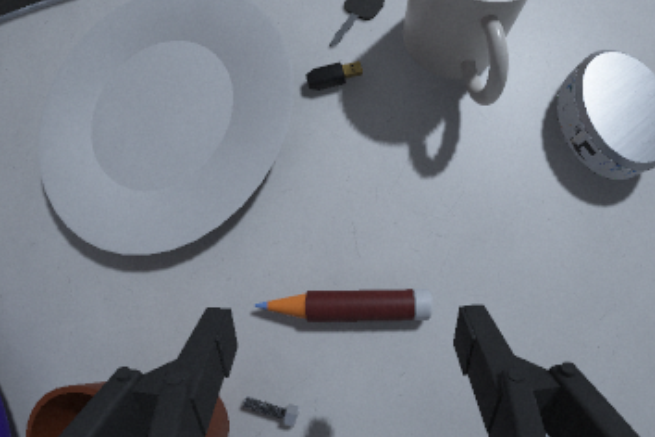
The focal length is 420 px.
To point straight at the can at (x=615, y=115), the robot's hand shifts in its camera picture up.
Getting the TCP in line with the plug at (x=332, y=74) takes 0.7 cm to the left and 6.5 cm up.
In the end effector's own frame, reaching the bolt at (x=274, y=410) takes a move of 4.1 cm to the left, 11.1 cm down and 5.9 cm forward.
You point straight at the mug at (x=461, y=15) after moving 6.0 cm to the right and 10.2 cm up.
